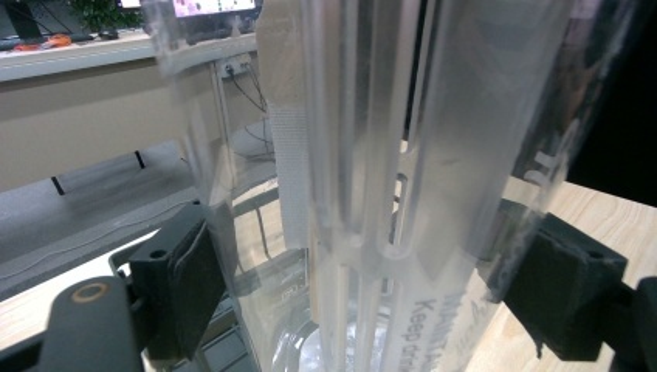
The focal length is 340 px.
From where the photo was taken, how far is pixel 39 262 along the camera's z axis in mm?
1360

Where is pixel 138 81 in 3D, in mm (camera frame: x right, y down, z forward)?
(-766, -424, 1348)

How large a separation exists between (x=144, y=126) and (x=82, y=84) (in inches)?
10.43

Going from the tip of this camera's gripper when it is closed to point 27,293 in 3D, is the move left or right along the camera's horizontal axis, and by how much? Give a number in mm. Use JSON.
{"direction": "left", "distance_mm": 304}

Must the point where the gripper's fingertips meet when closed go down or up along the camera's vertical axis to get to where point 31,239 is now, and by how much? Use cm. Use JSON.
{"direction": "down", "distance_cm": 23.0}

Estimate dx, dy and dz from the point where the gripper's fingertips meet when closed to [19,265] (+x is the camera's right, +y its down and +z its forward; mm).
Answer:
(-1262, 314, 1239)

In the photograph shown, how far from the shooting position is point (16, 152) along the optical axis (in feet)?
3.958

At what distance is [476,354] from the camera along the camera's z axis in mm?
253

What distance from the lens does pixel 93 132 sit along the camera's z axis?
1327 millimetres

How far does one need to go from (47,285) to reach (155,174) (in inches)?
71.39

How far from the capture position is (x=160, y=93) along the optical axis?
1.423 meters

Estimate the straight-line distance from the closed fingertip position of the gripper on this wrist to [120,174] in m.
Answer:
2.269

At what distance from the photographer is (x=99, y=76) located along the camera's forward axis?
49.59 inches

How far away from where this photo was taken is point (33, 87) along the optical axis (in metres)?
1.156

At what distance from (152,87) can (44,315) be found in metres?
1.299

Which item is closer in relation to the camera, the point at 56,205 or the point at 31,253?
the point at 31,253

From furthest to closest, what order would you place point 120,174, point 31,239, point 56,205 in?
point 120,174, point 56,205, point 31,239

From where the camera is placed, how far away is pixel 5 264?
4.467ft

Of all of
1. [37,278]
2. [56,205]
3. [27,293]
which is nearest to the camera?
[27,293]

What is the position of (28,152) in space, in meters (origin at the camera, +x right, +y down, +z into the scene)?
(-1.105, -0.124, 1.229)

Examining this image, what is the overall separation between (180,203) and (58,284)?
144.2 cm

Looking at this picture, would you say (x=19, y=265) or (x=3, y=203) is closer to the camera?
(x=19, y=265)

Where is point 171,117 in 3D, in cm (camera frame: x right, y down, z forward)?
(-70.1, -30.9, 149.2)

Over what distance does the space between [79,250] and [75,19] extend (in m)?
1.253

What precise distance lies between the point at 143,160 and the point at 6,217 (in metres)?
0.709

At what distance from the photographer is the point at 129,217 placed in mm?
1610
